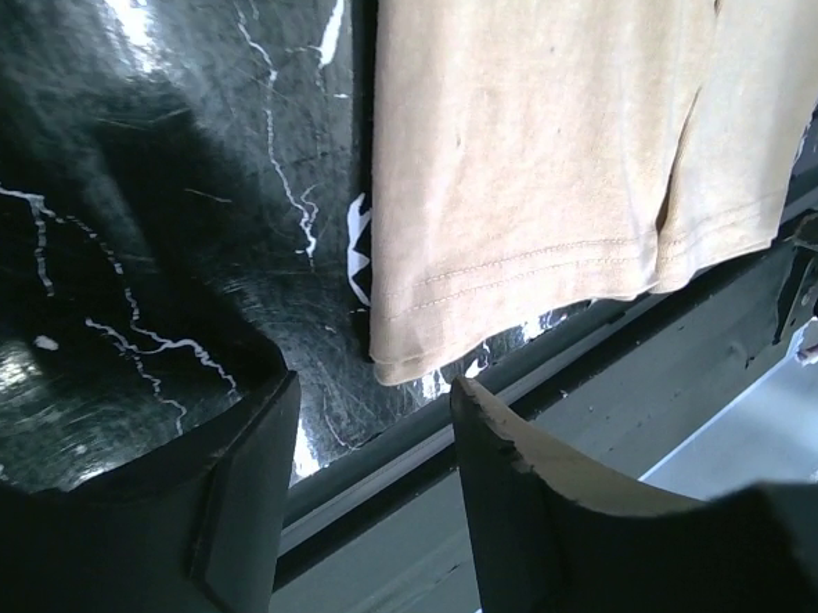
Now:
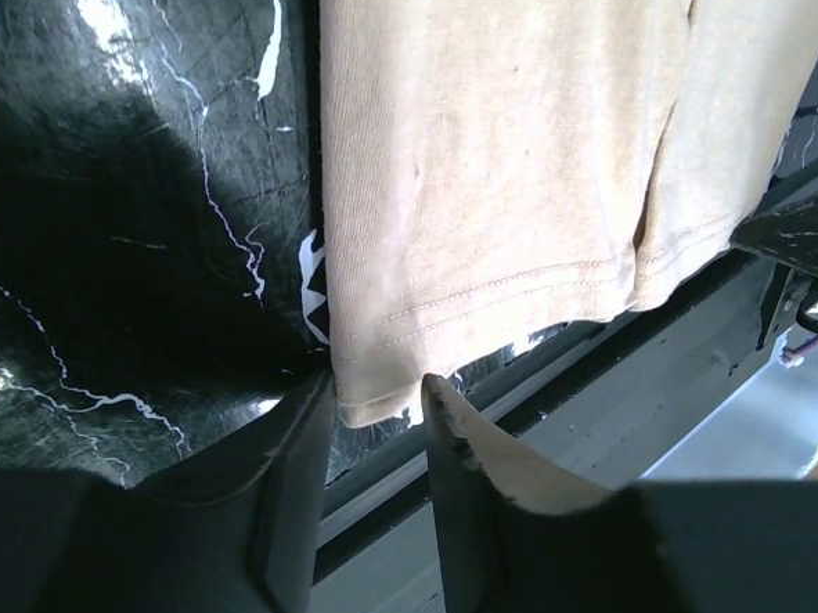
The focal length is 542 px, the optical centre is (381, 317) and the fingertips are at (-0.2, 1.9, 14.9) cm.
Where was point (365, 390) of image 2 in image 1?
[401, 348]
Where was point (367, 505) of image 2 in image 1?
[395, 472]
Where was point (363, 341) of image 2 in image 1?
[402, 301]
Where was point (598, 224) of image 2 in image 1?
[624, 204]
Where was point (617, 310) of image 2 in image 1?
[640, 289]
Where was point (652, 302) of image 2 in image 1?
[673, 284]
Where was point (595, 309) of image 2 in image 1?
[619, 286]
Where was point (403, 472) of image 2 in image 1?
[432, 442]
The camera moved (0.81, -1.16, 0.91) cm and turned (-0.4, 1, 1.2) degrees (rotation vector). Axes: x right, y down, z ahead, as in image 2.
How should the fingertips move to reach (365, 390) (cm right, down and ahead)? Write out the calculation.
Match in image 1: (401, 348)
Lens distortion: small
Without the rotation = (401, 348) rotated by (0.4, -1, -1.2) degrees = (392, 344)
Shift in y = 344 − 390 = -46 px
Pixels from centre = 344 − 317 = 27 px
Depth = (focal length × move down − pixels from centre × move ahead) / shift = (542 × (-1.16) − 27 × 0.91) / (-46) = (-628.72 − 24.57) / (-46) = -653.29 / (-46) = 14.2 cm
Right of the camera = (x − centre x) × depth / focal length = (365 − 381) × 14.2 / 542 = -0.4 cm
Down from the camera = (y − centre y) × depth / focal length = (390 − 317) × 14.2 / 542 = 1.9 cm
Offset = (right, down, depth) − fingertips = (-0.4, 1.9, 14.2) − (-0.2, 1.9, 14.9) = (-0.2, 0.0, -0.7) cm
Would the fingertips close on that exact spot? yes
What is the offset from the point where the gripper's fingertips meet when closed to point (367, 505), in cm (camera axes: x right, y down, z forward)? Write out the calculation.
Match in image 1: (395, 472)
Lens distortion: small
Without the rotation = (395, 472) rotated by (0.4, -1, -1.2) degrees = (389, 468)
Shift in y = 468 − 505 = -37 px
Pixels from centre = 468 − 317 = 151 px
Depth = (focal length × move down − pixels from centre × move ahead) / shift = (542 × (-1.16) − 151 × 0.91) / (-37) = (-628.72 − 137.41) / (-37) = -766.13 / (-37) = 20.7 cm
Right of the camera = (x − centre x) × depth / focal length = (367 − 381) × 20.7 / 542 = -0.5 cm
Down from the camera = (y − centre y) × depth / focal length = (505 − 317) × 20.7 / 542 = 7.2 cm
Offset = (right, down, depth) − fingertips = (-0.5, 7.2, 20.7) − (-0.2, 1.9, 14.9) = (-0.3, 5.3, 5.8) cm
Would the fingertips close on that exact spot? no
